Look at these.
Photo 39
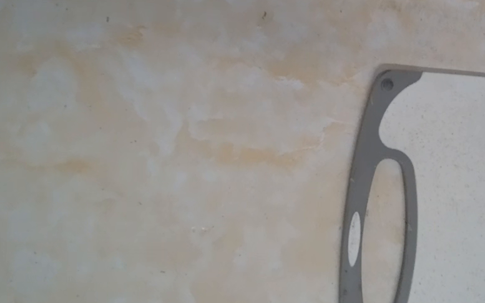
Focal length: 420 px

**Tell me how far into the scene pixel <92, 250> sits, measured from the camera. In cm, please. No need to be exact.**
About 25 centimeters.

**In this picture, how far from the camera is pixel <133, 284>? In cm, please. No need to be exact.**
About 25 centimeters.

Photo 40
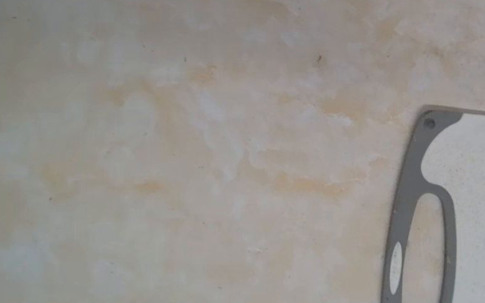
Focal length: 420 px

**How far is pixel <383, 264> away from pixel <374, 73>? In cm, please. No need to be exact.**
About 11 centimeters.

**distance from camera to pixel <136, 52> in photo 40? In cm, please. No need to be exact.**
About 28 centimeters.

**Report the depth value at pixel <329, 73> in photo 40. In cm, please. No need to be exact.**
About 27 centimeters.

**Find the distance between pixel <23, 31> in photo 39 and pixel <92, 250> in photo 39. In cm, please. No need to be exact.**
About 11 centimeters.

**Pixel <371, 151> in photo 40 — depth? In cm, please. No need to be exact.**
About 26 centimeters.

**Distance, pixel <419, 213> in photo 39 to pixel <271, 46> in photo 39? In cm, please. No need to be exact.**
About 13 centimeters.

